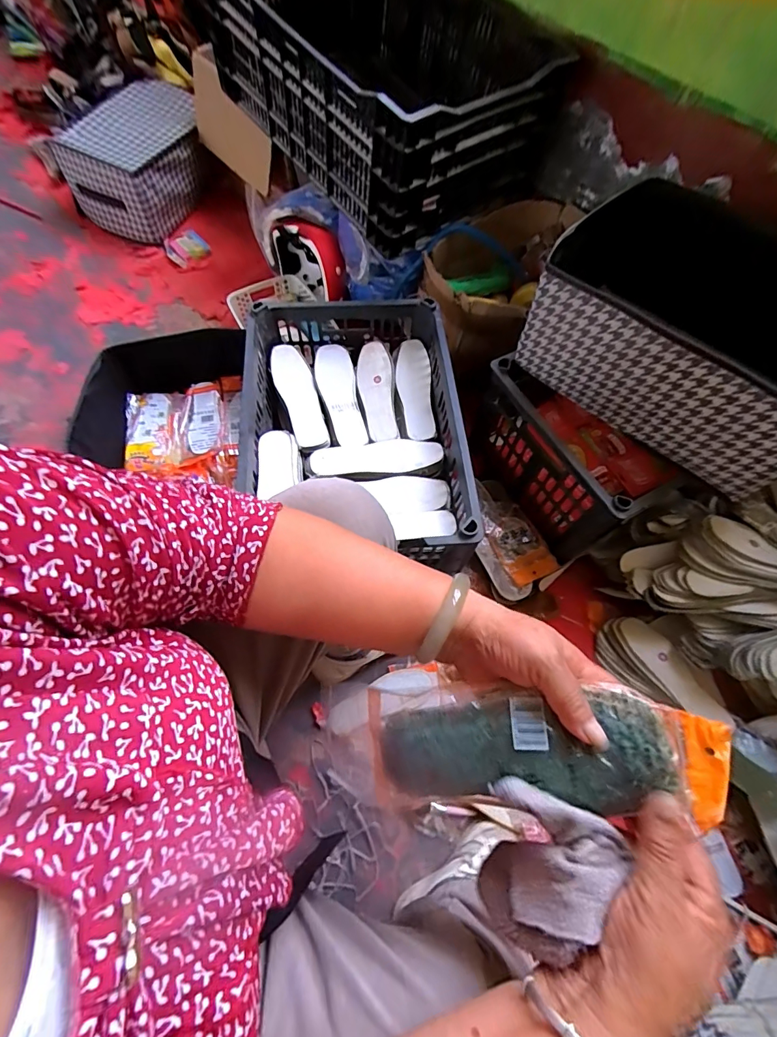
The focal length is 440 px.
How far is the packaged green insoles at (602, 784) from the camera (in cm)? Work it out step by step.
Edges: (372, 736), (730, 763)
True size ≈ 23.7 cm
Apparent size = sqrt((730 - 372)^2 + (763 - 736)^2) = 359 px
Depth = focal length * true size / apparent size = 440 * 23.7 / 359 = 29.0 cm
